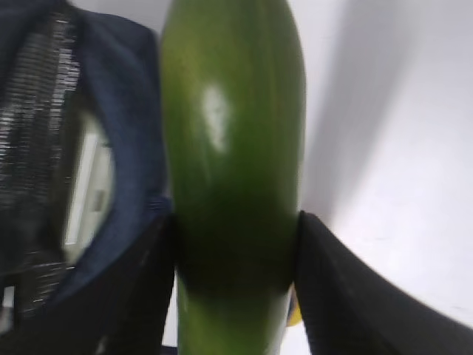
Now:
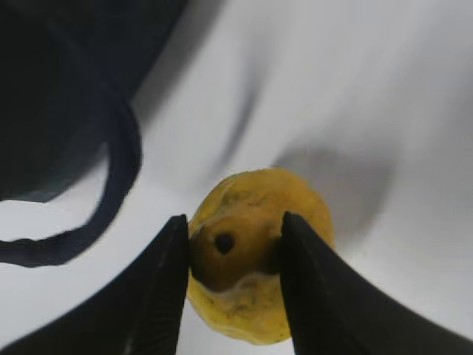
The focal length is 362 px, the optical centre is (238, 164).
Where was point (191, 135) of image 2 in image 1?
hidden
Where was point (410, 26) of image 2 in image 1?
[318, 81]
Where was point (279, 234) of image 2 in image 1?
moved
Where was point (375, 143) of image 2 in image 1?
[309, 168]
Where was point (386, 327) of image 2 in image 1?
on the gripper
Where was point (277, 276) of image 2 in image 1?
moved
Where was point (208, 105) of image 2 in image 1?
hidden
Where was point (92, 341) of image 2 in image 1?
on the gripper
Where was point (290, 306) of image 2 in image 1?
on the gripper
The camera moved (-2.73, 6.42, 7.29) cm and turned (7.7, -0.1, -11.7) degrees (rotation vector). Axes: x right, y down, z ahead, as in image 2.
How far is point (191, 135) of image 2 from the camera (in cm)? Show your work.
Same point in image 1: hidden, so can't triangulate
Depth ≈ 25.7 cm
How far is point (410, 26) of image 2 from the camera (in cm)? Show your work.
Same point in image 1: (318, 81)
Lens distortion: small
With the camera's turn undone = (318, 81) rotated by (-7.7, 0.1, 11.7) degrees = (327, 148)
Shift in y = 148 - 26 = 122 px
Pixels from centre = 148 - 164 = -16 px
Depth = (focal length × move down - pixels from centre × move ahead) / shift = (362 × 6.42 - (-16) × 7.29) / 122 = (2324.04 - (-116.64)) / 122 = 2440.68 / 122 = 20.0 cm
